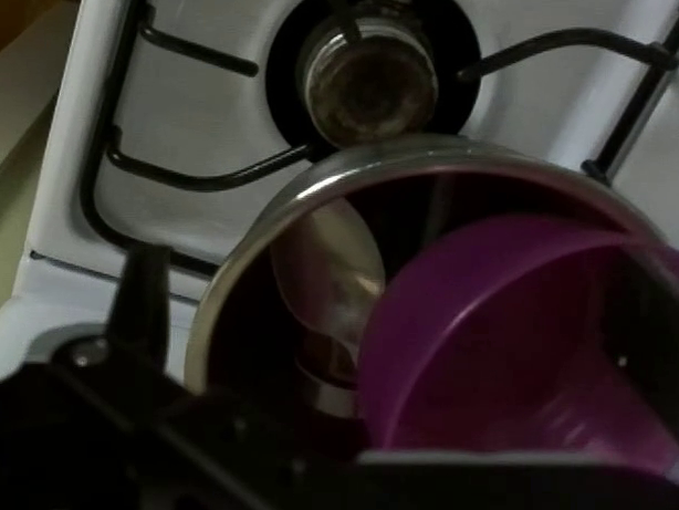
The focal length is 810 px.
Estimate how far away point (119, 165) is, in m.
0.36
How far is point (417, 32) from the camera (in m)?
0.37
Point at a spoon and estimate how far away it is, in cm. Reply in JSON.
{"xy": [328, 270], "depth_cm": 29.9}
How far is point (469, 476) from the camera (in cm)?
9.3
